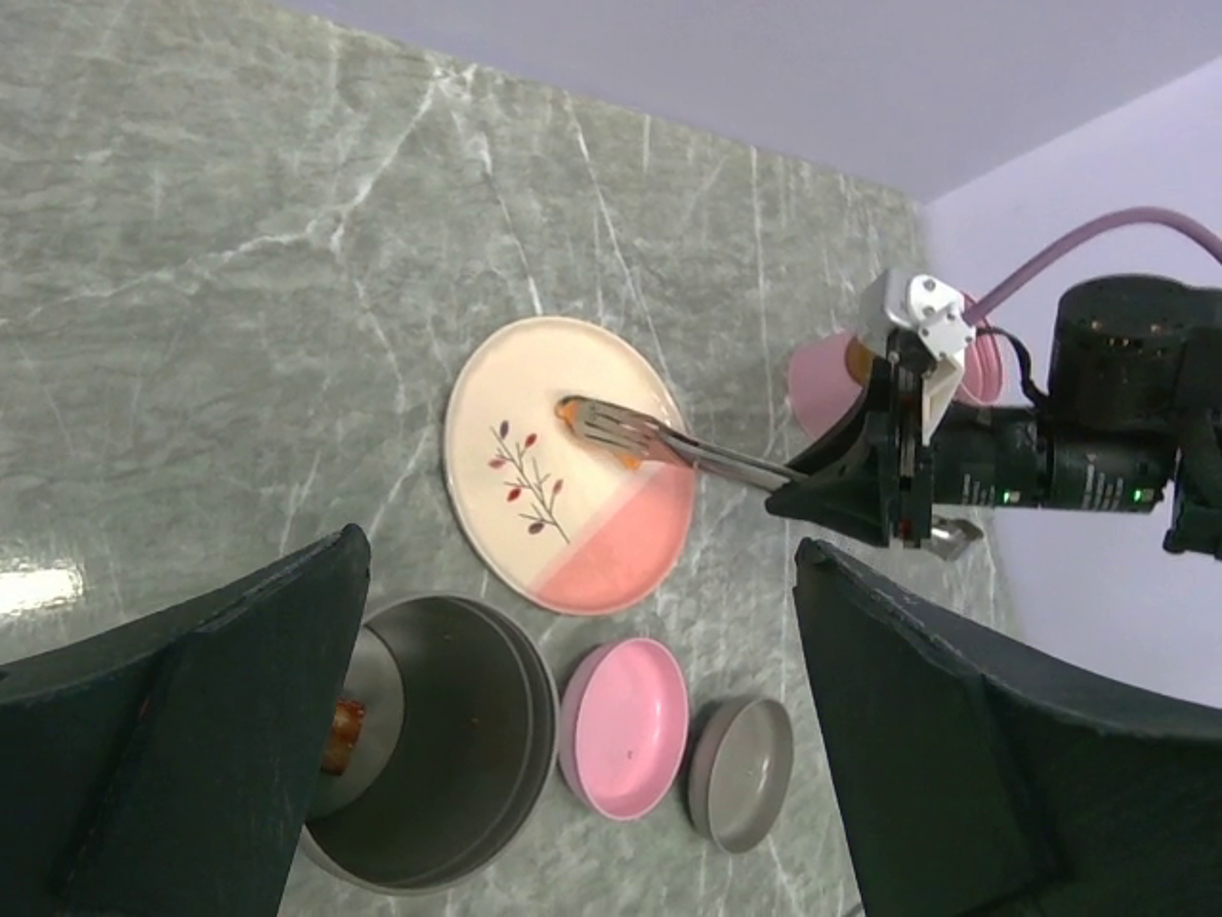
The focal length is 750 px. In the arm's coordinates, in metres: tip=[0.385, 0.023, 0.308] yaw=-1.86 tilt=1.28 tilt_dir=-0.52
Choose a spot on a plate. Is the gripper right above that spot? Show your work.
Plate: pixel (583, 533)
Where the gripper would land: (238, 643)
Gap right in the image ≈ 0.206 m
Gap up in the image ≈ 0.086 m
Image right, in the arm's axes = (cos(yaw), sin(yaw)) = (cos(-1.86), sin(-1.86)) = (-0.285, -0.958)
Image up, in the arm's axes = (-sin(yaw), cos(yaw)) = (0.958, -0.285)
Move = gap right × image right + gap up × image up = 0.206 × (-0.285, -0.958) + 0.086 × (0.958, -0.285) = (0.024, -0.222) m
Goal = tip + move = (0.385, 0.023) + (0.024, -0.222) = (0.409, -0.199) m
Distance to move = √(0.024² + (-0.222)²) = 0.223 m
Lined up (within 0.02 m)? 0.223 ≥ 0.02, so no
